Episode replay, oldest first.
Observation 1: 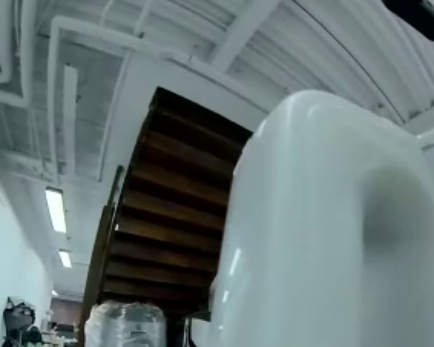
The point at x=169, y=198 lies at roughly 2.24 meters from the camera.
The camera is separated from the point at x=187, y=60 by 1.54 meters.
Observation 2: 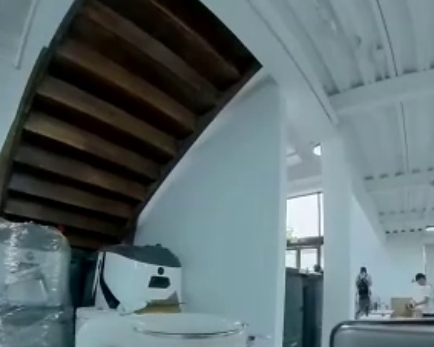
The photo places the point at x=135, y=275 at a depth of 1.35 meters.
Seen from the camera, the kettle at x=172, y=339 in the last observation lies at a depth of 0.18 meters.
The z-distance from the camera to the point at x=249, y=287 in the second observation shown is 1.29 meters.
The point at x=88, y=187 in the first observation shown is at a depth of 2.68 meters.
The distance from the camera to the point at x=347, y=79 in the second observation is 1.92 meters.
